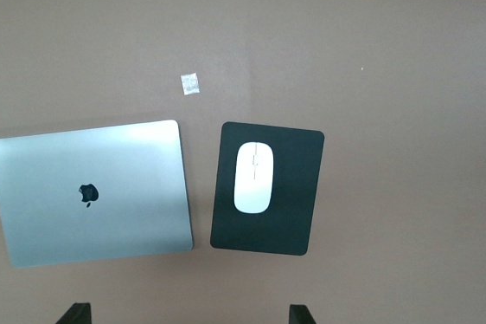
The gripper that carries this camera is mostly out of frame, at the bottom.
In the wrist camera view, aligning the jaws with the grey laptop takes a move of 7.0 in left and 0.6 in up.
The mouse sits 20.9 in from the camera.
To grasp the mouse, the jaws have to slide right.
